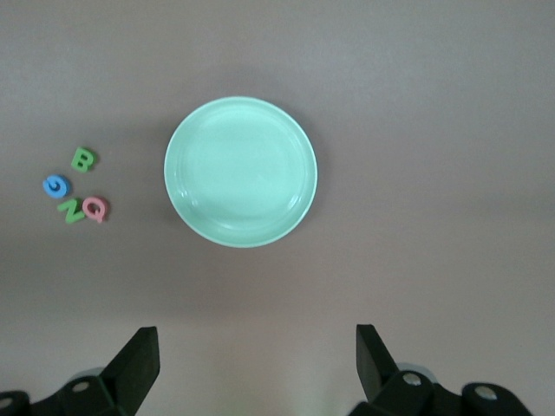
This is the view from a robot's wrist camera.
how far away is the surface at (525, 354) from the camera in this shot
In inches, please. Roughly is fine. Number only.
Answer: 22
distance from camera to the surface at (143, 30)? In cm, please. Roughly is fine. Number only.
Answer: 41
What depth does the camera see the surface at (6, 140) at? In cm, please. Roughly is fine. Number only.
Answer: 45
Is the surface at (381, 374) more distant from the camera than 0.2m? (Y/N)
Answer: N
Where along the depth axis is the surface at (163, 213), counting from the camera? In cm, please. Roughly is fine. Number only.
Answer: 48
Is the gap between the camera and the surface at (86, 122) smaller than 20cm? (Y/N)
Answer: N
